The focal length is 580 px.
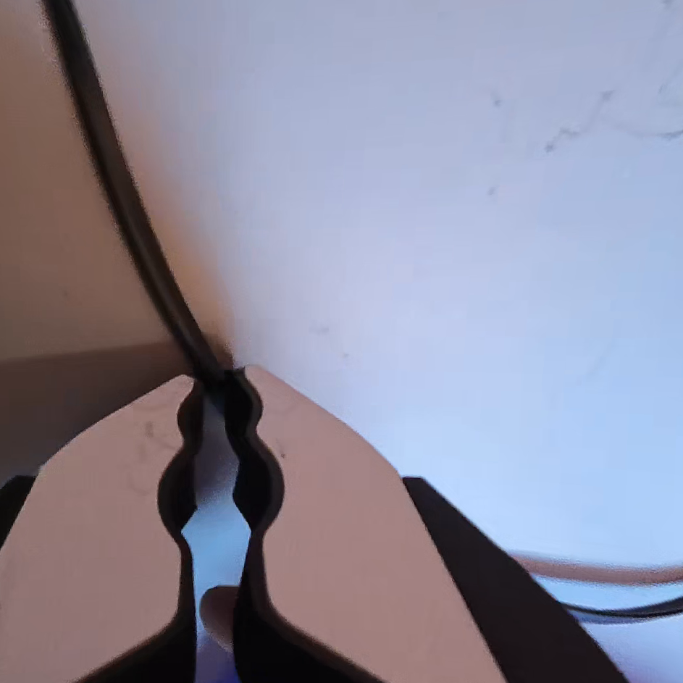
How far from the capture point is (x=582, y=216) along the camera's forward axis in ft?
0.527

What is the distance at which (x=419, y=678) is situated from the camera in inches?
2.51

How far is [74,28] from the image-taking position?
0.118 m

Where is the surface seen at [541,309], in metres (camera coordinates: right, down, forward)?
(0.048, -0.006, 0.163)

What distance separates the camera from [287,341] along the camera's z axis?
0.146 meters

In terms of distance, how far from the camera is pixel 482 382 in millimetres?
163

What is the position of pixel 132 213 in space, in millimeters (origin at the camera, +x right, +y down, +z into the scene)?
(-47, -28, 127)

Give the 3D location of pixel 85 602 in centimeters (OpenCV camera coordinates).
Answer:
(-3.2, 3.3, 6.5)

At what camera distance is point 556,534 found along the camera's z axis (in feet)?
0.591

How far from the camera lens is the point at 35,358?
0.129 m

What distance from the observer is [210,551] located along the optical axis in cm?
15.2

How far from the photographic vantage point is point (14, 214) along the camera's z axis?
122mm
